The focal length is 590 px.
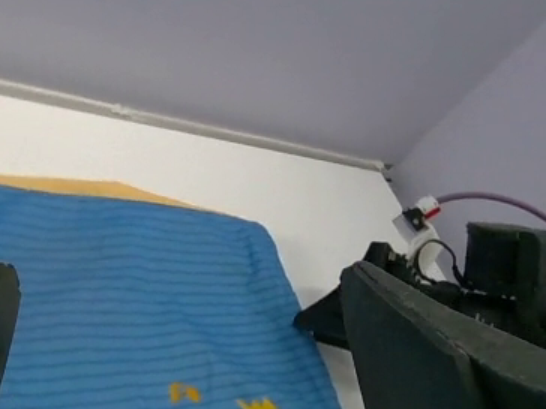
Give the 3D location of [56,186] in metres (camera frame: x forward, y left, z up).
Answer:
(0.575, 0.220, 0.018)

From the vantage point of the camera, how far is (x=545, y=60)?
35.93 inches

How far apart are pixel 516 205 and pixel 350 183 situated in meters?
0.255

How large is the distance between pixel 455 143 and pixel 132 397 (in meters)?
0.712

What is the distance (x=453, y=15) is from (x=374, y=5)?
132 millimetres

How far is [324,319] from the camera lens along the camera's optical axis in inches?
23.42

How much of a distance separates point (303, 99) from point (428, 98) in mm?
220

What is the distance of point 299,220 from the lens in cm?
84.0

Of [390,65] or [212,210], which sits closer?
[212,210]

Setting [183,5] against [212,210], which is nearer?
[183,5]

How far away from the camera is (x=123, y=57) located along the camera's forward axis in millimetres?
687

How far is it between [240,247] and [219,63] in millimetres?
239

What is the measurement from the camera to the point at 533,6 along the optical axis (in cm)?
86.4

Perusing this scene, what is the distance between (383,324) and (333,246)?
73.7cm

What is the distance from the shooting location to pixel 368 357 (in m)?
0.132

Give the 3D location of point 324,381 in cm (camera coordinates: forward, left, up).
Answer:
(63.3, -5.4, -18.8)

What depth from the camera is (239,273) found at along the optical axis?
2.188 ft

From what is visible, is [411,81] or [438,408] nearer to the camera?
[438,408]

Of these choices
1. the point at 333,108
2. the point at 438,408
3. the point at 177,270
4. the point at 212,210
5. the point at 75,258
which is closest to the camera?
the point at 438,408

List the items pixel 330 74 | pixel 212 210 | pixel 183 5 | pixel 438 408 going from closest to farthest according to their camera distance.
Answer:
pixel 438 408, pixel 183 5, pixel 212 210, pixel 330 74

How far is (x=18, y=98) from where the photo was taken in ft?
2.133

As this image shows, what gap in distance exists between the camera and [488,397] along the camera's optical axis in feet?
0.260

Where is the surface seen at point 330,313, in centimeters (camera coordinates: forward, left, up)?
(59.5, -5.6, -10.9)
